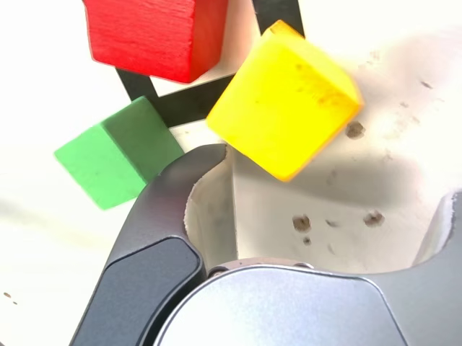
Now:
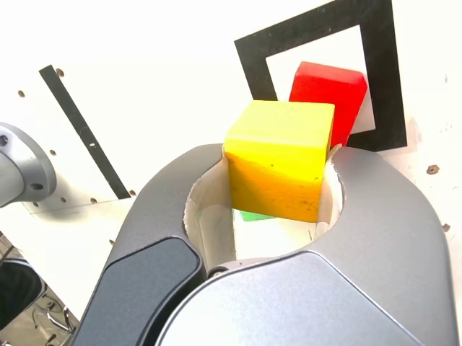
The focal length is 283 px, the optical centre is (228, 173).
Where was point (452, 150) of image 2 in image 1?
[379, 97]
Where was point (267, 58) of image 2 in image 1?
out of view
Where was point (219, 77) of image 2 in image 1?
out of view
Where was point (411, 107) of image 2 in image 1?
[315, 23]
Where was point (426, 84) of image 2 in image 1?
out of view
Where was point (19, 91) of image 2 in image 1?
out of view
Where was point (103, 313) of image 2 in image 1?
on the gripper
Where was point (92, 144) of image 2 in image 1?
out of view
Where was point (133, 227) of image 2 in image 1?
on the gripper
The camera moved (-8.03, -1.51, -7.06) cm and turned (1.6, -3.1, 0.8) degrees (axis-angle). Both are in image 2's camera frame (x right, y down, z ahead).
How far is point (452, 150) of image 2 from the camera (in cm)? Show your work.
In image 1: (379, 97)
Lens distortion: small
Without the rotation = (379, 97) rotated by (-1.6, 3.1, -0.8) degrees = (397, 101)
Disparity in x = 397 - 452 = -55 px
Pixels from centre = 397 - 228 = 169 px
Depth = (focal length * move right - pixels from centre * move ahead) / disparity = (283 * (-8.03) - 169 * (-7.06)) / (-55) = (-2272.49 - (-1193.14)) / (-55) = -1079.35 / (-55) = 19.6 cm
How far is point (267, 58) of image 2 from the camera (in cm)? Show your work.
In image 1: out of view, so can't triangulate
Depth: about 19.8 cm
